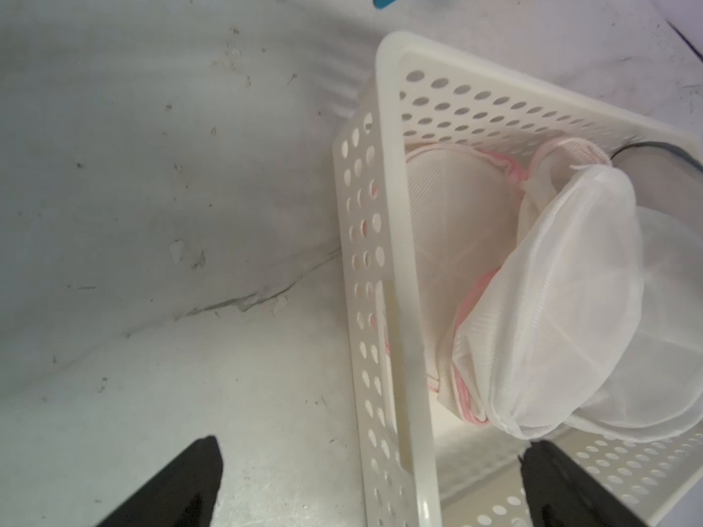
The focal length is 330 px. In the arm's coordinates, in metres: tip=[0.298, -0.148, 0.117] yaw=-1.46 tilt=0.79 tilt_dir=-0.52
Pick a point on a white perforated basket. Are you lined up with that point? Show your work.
White perforated basket: at (390, 185)
Spot straight below the gripper: (284, 393)
Error right in the image ≈ 0.016 m
Error up in the image ≈ 0.086 m
Image right, in the arm's axes = (cos(yaw), sin(yaw)) = (cos(-1.46), sin(-1.46)) = (0.111, -0.994)
Image up, in the arm's axes = (-sin(yaw), cos(yaw)) = (0.994, 0.111)
Move = error right × image right + error up × image up = 0.016 × (0.111, -0.994) + 0.086 × (0.994, 0.111) = (0.087, -0.006) m
Goal = tip + move = (0.298, -0.148) + (0.087, -0.006) = (0.385, -0.154) m
Length of the move = √(0.087² + (-0.006)²) = 0.087 m
Lined up (within 0.02 m)? 0.087 ≥ 0.02, so no
